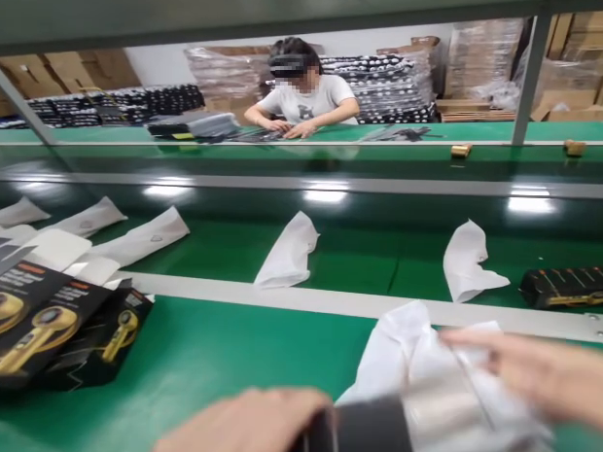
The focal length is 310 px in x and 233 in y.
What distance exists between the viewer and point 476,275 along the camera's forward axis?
366 mm

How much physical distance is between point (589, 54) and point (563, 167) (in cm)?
364.9

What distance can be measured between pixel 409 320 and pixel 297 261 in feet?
0.660

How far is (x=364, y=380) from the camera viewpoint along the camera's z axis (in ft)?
0.963

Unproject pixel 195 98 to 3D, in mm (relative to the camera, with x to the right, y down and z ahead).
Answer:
(-1749, -2871, 5471)

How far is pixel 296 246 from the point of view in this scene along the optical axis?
49.2 centimetres

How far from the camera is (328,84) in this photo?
129.0 centimetres

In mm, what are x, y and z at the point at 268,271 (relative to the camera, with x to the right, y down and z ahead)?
(-40, 81, 463)

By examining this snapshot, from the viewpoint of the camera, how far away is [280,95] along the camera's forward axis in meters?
1.404

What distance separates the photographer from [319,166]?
170.8 cm

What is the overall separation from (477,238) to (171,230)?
1.717 feet

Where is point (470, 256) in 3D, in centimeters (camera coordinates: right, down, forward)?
(23.2, 6.0, 39.6)

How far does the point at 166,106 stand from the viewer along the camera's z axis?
542.7cm

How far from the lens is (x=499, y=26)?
11.122 feet

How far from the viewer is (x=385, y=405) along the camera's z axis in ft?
0.586
